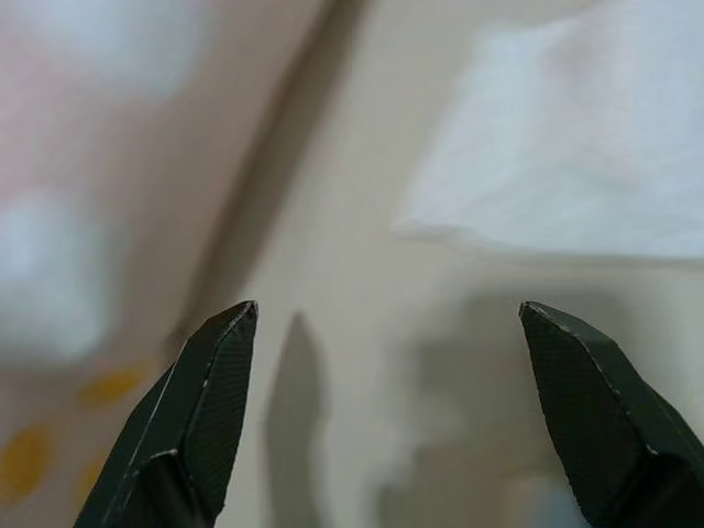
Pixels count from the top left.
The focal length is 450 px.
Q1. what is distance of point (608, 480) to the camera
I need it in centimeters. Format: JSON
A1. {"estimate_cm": 7.4}

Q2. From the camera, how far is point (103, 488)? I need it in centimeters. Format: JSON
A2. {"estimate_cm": 6.1}

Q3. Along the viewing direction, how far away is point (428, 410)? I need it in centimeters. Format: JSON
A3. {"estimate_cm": 11.4}

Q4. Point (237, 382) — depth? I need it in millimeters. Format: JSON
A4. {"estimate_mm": 90}

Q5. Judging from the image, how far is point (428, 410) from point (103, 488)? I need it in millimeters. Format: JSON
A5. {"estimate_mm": 76}

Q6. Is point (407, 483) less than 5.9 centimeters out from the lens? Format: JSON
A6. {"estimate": false}

